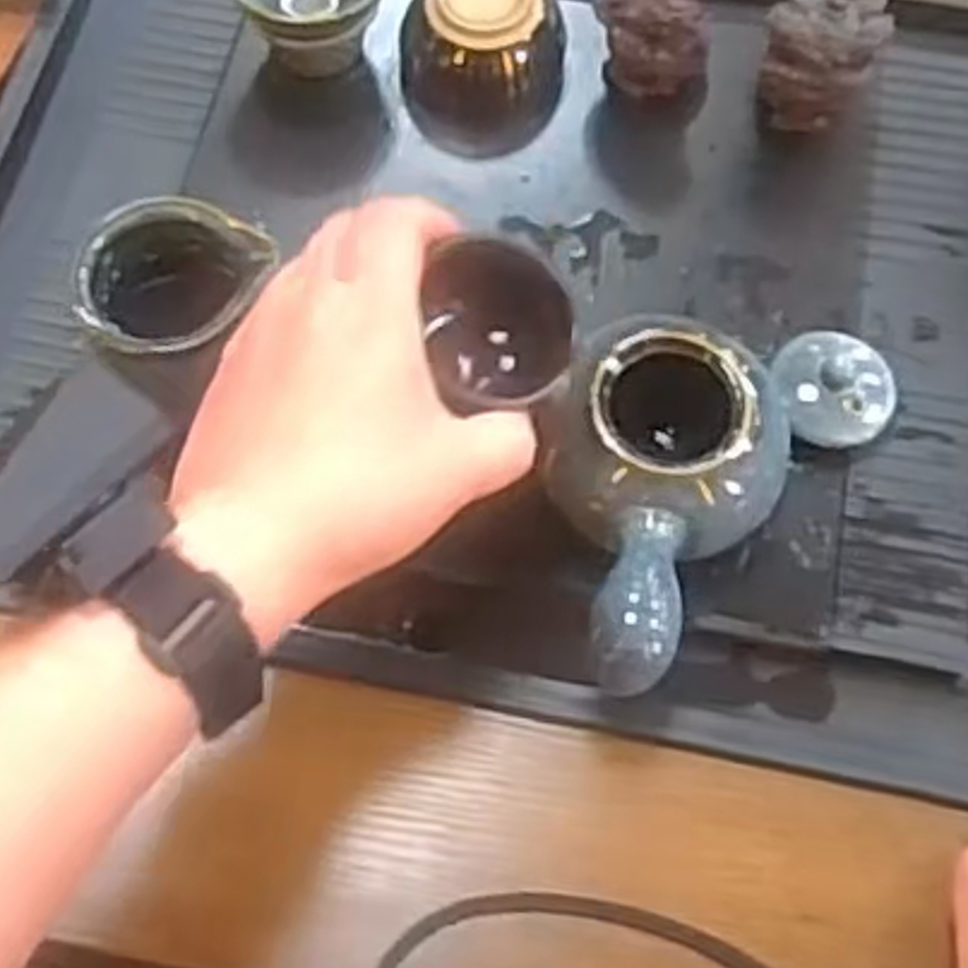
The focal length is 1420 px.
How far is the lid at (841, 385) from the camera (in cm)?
56.5
